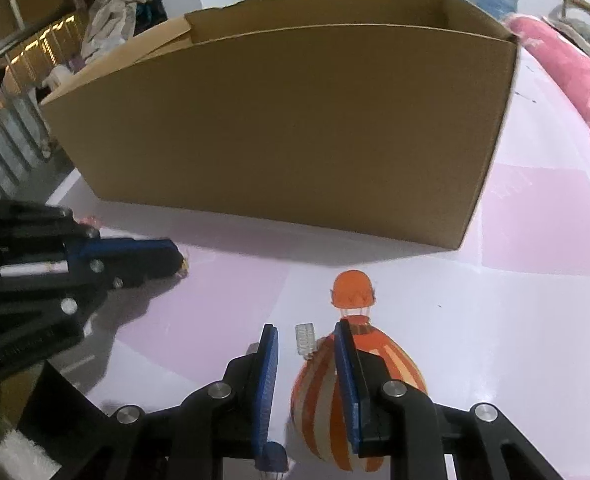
Which of the point at (149,100) and the point at (209,54) is at the front, depth-wise? Answer in JSON.

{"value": "point at (209,54)"}

What is the distance between the camera and the point at (88,249) (centimetres)? Answer in JSON.

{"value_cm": 12.1}

Is the camera more than 3.8 cm away from the point at (366,471)? Answer in JSON.

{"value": true}

The point at (486,275) nearer to the lens than the point at (192,209)? Answer in JSON.

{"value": true}

Less than 8 cm from the camera: is that where the point at (73,265) is? Answer in JSON.

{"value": false}

